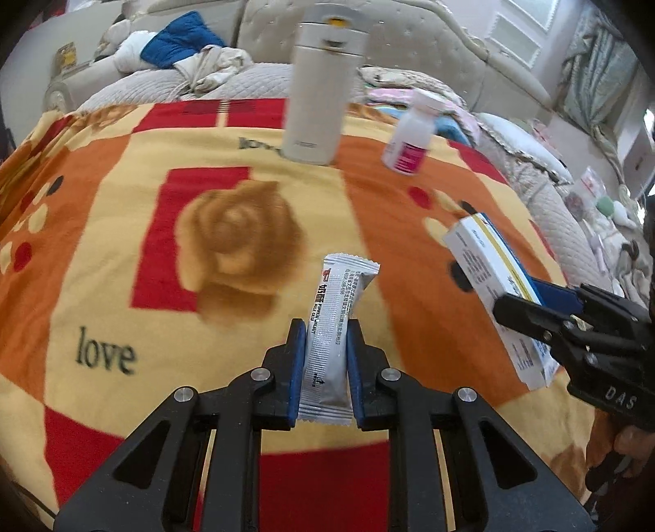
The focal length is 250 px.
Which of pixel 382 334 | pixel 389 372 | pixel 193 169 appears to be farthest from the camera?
pixel 193 169

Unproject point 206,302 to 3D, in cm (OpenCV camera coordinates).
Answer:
(-7.5, 2.2, 14.8)

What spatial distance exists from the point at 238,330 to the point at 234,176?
150 millimetres

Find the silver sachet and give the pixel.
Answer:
(334, 327)

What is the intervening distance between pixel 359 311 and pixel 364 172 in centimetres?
16.7

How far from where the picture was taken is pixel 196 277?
15.5cm

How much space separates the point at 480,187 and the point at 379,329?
1.027ft

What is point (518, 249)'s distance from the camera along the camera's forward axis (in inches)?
9.67

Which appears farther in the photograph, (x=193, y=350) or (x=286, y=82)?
(x=286, y=82)

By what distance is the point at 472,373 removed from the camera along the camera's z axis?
15.3 cm

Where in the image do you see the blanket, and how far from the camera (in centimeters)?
[122,245], 15.3 centimeters

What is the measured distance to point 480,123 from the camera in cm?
117.1

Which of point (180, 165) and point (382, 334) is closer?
point (382, 334)

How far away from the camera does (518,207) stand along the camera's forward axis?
334 mm

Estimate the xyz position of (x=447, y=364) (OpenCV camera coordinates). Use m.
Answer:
(0.088, 0.069, 0.155)

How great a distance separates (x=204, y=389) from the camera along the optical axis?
119mm

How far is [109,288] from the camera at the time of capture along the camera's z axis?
0.133 m

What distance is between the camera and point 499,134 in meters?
1.038

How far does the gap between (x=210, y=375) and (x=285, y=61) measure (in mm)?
1471
